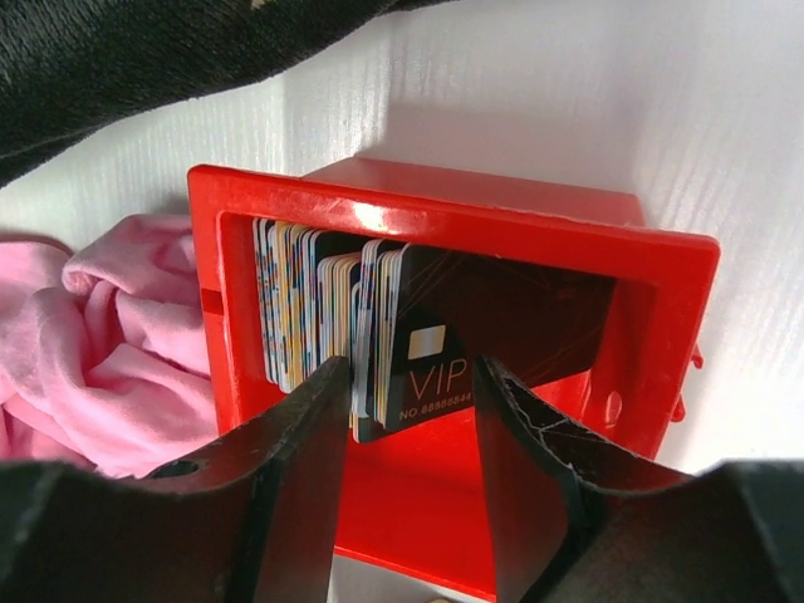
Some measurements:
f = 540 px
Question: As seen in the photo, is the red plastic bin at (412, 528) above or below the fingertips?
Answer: below

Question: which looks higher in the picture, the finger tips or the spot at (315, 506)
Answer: the finger tips

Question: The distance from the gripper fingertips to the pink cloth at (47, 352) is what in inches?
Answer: 5.6 inches

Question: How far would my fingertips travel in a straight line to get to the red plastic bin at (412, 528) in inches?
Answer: 4.4 inches

